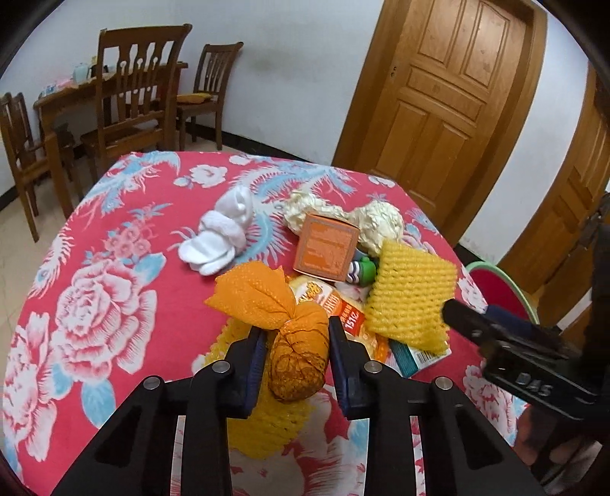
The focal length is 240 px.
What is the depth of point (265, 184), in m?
0.327
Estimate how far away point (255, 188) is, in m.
0.314
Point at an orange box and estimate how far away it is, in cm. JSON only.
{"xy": [327, 243], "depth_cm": 18.7}
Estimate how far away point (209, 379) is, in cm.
6.5
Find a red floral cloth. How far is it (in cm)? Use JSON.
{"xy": [113, 312], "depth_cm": 14.4}
